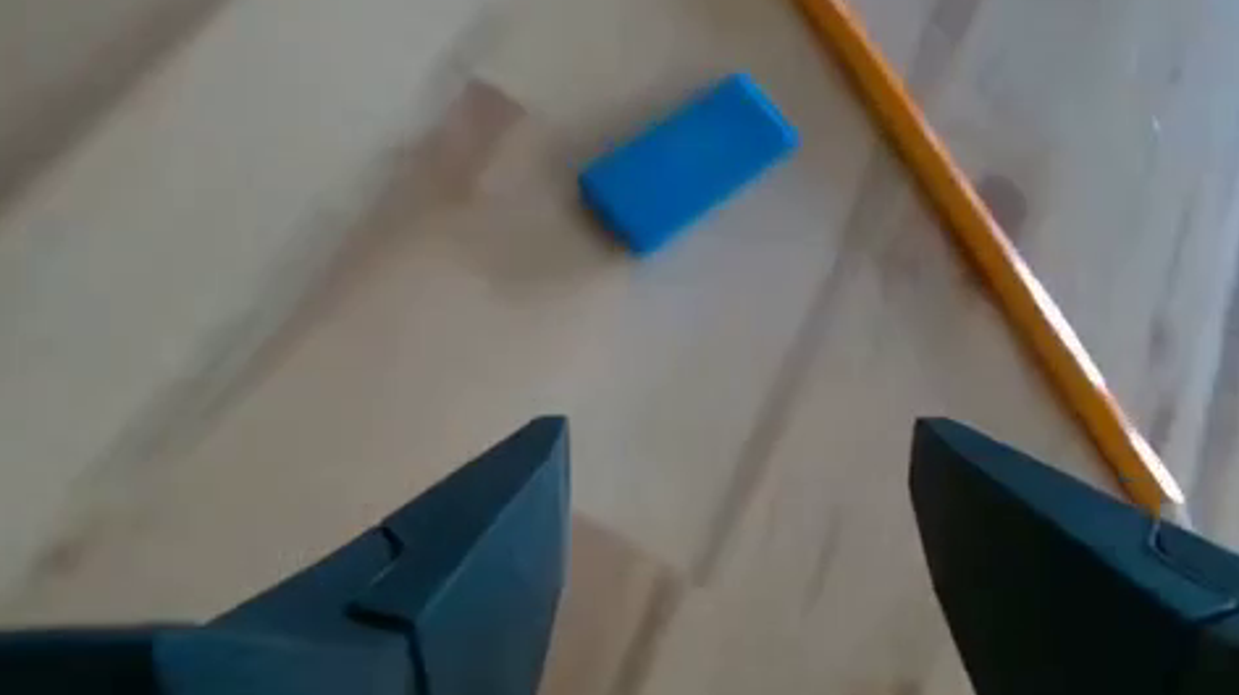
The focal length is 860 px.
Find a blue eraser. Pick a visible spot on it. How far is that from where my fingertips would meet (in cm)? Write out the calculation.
Where the fingertips would meet: pixel (755, 450), depth ≈ 10.9 cm
Blue eraser: pixel (689, 163), depth ≈ 16.6 cm
Ahead = object depth - fingertip depth = 16.6 - 10.9 = 5.7 cm
Right of the fingertips ≈ -0.7 cm
Down from the fingertips ≈ -4.6 cm
Straight-line distance = sqrt(ahead^2 + right^2 + down^2) = sqrt(5.7^2 + (-0.7)^2 + (-4.6)^2) = 7.4 cm
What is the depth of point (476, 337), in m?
0.145
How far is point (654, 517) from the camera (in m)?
0.144
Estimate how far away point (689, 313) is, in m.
0.159
